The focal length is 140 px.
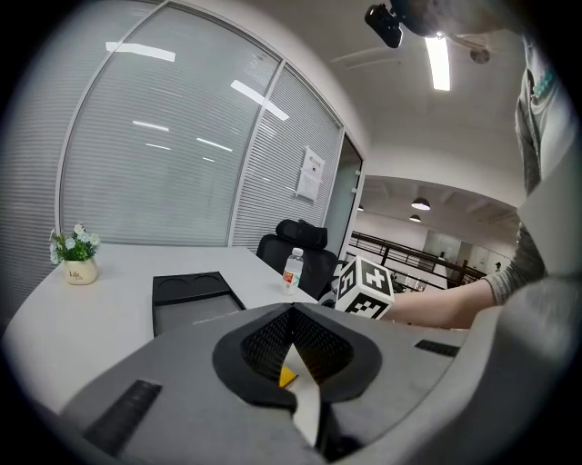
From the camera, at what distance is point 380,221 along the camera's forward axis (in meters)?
5.079

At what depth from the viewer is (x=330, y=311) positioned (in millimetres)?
95

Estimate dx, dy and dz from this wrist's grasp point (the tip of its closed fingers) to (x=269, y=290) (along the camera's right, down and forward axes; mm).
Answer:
(-100, 181, 424)

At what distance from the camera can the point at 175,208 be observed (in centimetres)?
65.5

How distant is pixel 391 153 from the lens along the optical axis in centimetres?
204.4

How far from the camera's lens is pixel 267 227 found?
1.169 m

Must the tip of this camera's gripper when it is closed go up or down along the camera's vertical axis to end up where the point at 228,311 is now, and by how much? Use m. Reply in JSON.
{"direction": "down", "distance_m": 0.137}

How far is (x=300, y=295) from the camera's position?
1.800ft

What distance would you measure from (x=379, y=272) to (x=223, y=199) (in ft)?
3.075

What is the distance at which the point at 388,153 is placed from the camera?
6.818ft

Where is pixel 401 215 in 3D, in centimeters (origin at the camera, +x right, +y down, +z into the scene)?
(406.2, -65.2, 430.1)

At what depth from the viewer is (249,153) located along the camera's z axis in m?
0.859

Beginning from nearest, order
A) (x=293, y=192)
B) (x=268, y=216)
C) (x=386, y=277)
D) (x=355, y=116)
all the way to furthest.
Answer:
(x=386, y=277) → (x=268, y=216) → (x=293, y=192) → (x=355, y=116)

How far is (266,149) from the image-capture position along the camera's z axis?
96.8 centimetres

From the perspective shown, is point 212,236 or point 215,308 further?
point 212,236

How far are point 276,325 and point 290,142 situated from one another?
4.389ft

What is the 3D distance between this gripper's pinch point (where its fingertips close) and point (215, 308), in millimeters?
292

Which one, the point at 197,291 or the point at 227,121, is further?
the point at 227,121

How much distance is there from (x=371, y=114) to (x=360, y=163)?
1170 mm

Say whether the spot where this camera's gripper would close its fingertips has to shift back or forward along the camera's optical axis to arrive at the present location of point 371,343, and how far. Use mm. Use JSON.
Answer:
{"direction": "back", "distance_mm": 64}

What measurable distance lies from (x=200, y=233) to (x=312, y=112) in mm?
1559

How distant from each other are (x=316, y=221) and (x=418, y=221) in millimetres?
4933

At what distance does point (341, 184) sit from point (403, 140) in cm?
154.5

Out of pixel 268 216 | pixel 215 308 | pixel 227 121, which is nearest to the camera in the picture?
pixel 215 308

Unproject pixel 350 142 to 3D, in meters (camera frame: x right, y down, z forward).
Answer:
(0.909, -1.423, 1.815)

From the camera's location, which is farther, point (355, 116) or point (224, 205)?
point (355, 116)

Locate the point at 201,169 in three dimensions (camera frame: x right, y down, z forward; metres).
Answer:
(-0.551, -0.389, 0.701)
